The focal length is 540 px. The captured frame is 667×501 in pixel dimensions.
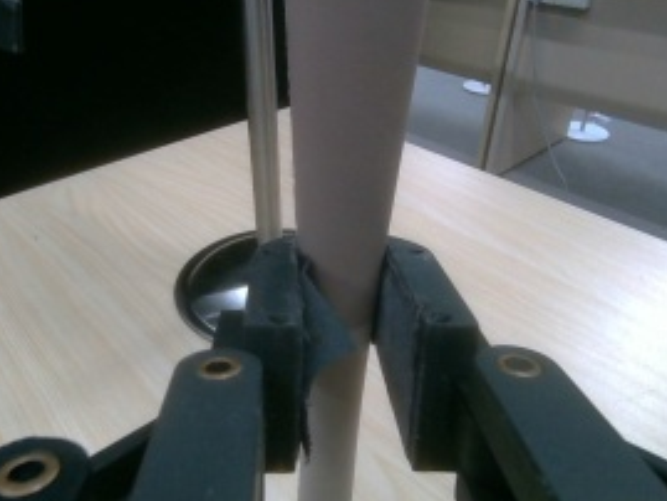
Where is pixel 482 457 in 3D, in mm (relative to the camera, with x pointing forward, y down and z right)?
(71, 27, 19)

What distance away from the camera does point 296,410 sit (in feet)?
0.24

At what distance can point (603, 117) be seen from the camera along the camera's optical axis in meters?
2.33

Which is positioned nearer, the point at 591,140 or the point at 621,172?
the point at 621,172

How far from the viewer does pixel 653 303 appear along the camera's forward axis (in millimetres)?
406

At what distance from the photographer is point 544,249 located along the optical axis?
1.502 ft

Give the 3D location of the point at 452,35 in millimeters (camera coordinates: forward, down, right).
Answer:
(1837, -720, 395)

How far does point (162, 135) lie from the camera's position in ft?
2.28

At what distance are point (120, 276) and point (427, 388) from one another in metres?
0.38

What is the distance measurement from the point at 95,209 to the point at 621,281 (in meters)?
0.45

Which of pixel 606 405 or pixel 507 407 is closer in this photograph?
pixel 507 407

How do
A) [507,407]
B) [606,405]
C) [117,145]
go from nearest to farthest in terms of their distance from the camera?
[507,407] < [606,405] < [117,145]

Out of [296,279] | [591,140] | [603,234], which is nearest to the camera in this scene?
[296,279]

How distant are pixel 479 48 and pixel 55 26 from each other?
4.923 feet

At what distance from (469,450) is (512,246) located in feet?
1.34

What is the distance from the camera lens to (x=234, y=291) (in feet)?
1.26

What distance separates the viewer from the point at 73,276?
0.40 meters

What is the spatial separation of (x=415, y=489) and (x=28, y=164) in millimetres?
557

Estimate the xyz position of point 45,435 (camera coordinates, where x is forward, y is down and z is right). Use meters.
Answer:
(0.291, 0.105, -0.163)

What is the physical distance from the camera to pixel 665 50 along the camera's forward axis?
143.8cm

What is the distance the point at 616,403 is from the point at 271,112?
0.884 feet

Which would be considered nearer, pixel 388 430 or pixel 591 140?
pixel 388 430

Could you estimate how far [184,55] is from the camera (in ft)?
2.26
